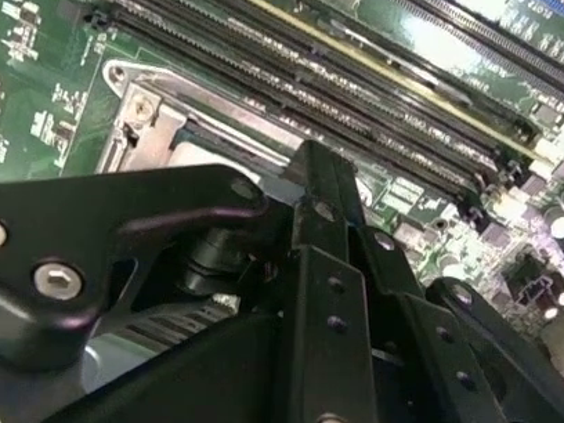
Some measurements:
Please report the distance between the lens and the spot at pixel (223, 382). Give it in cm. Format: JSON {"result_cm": 7.5}
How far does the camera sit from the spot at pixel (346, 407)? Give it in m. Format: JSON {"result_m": 0.071}
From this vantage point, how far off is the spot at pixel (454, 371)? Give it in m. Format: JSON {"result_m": 0.087}
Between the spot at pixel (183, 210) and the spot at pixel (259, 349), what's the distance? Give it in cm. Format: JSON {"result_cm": 3.0}
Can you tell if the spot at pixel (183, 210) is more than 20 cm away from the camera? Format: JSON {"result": false}
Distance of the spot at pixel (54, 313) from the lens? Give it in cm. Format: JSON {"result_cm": 6.8}
